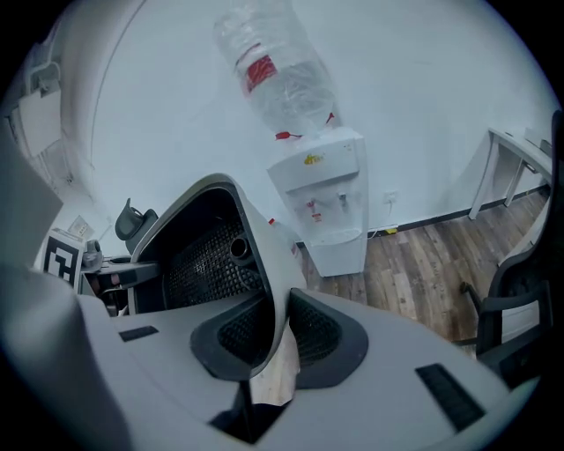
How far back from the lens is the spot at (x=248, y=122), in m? 0.522
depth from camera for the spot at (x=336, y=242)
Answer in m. 0.570
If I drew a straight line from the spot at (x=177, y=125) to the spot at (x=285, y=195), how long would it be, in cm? 76.0
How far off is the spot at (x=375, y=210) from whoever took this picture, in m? 0.766
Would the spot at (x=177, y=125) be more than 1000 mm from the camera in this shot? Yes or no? no
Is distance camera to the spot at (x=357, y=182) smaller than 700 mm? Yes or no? yes
